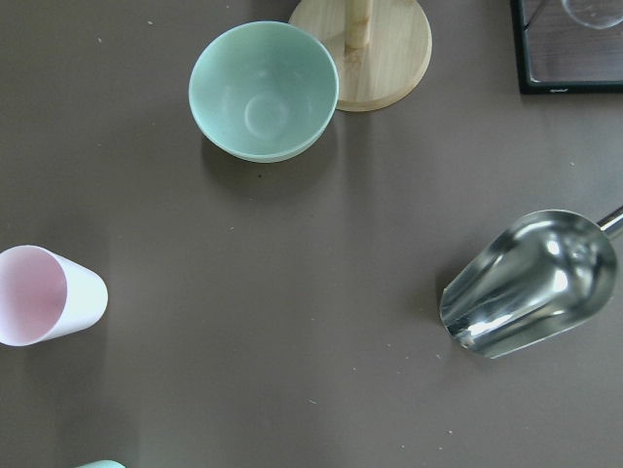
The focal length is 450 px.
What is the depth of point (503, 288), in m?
0.38
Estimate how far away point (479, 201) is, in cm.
42.9
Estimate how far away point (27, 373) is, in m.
0.42
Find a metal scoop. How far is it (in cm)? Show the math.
Pixel: (543, 277)
Opposite edges: (515, 221), (559, 332)
Size in pixels = √((559 − 515)² + (332 − 221)²) = 119 px
Physical size ≈ 10.0 cm
Depth = focal length × physical size ÷ size in pixels = 450 × 10.0 ÷ 119 = 37.8 cm
